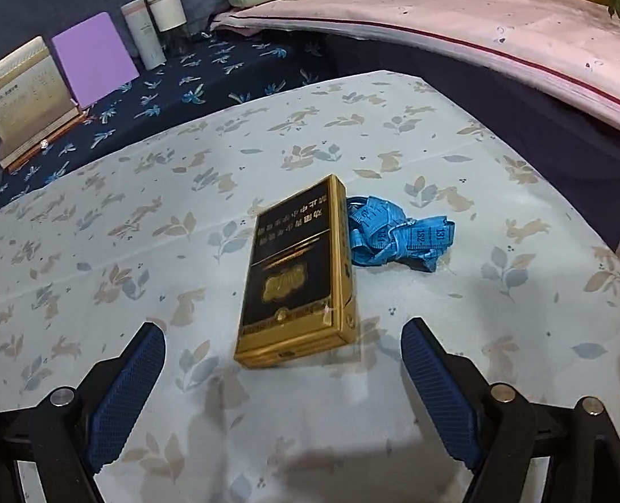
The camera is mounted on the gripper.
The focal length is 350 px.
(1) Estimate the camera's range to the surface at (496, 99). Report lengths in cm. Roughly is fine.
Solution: 44
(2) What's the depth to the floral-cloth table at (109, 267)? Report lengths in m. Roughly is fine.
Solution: 0.22
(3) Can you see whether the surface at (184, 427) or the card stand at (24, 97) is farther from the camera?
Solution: card stand at (24, 97)
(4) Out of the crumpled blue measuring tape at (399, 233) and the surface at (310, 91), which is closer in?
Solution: crumpled blue measuring tape at (399, 233)
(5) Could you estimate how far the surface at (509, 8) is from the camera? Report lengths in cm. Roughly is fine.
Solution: 41
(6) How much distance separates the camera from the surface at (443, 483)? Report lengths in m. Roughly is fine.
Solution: 0.11
